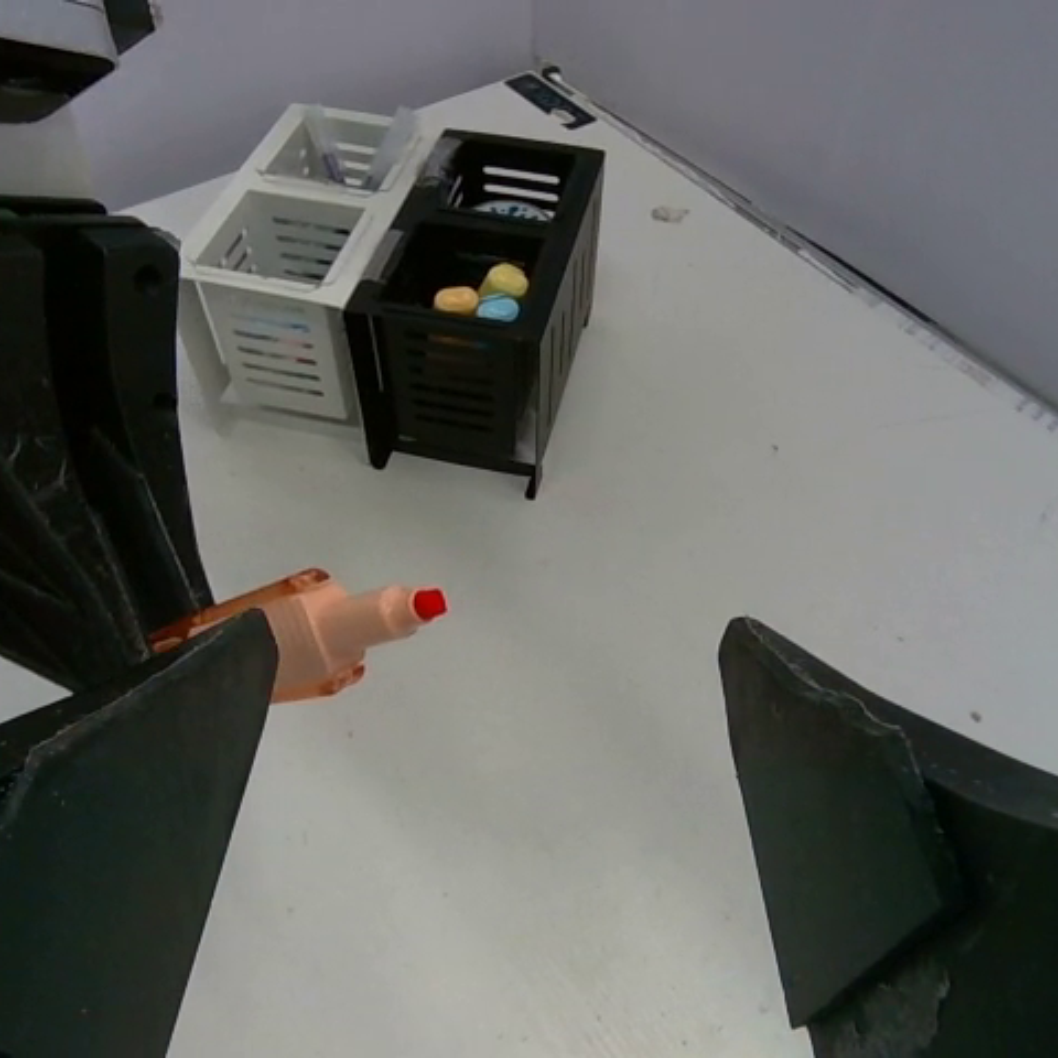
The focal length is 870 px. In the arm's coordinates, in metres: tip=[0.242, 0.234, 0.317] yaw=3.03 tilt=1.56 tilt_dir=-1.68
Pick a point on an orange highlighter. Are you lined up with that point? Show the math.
Orange highlighter: at (327, 627)
Going straight down, the gripper lands at: (498, 996)
Offset right in the picture ≈ -0.034 m
Offset up in the picture ≈ 0.014 m
Picture right, in the arm's axes = (cos(yaw), sin(yaw)) = (cos(3.03), sin(3.03)) = (-0.994, 0.111)
Picture up, in the arm's axes = (-sin(yaw), cos(yaw)) = (-0.111, -0.994)
Move = offset right × picture right + offset up × picture up = -0.034 × (-0.994, 0.111) + 0.014 × (-0.111, -0.994) = (0.032, -0.018) m
Goal = tip + move = (0.242, 0.234) + (0.032, -0.018) = (0.274, 0.216) m
Length of the move = √(0.032² + (-0.018)²) = 0.037 m
Lined up (within 0.02 m)? 0.037 ≥ 0.02, so no
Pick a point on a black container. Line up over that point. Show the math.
Black container: at (466, 391)
Going straight down, the gripper lands at: (498, 996)
Offset right in the picture ≈ -0.028 m
Offset up in the picture ≈ 0.297 m
Picture right, in the arm's axes = (cos(yaw), sin(yaw)) = (cos(3.03), sin(3.03)) = (-0.994, 0.111)
Picture up, in the arm's axes = (-sin(yaw), cos(yaw)) = (-0.111, -0.994)
Move = offset right × picture right + offset up × picture up = -0.028 × (-0.994, 0.111) + 0.297 × (-0.111, -0.994) = (-0.005, -0.298) m
Goal = tip + move = (0.242, 0.234) + (-0.005, -0.298) = (0.237, -0.064) m
Length of the move = √((-0.005)² + (-0.298)²) = 0.298 m
Already lined up (within 0.02 m)? 0.298 ≥ 0.02, so no
